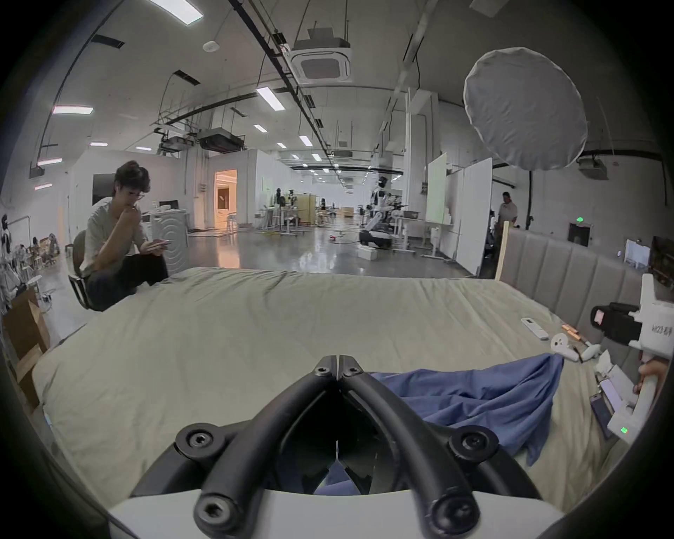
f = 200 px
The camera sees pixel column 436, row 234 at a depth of 4093 millimetres.
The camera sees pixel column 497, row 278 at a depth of 1023 millimetres.
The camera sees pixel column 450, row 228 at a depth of 3509 millimetres.
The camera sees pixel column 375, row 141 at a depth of 6637 millimetres.
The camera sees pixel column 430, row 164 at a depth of 3897 millimetres.
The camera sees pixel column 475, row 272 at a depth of 2488 millimetres.
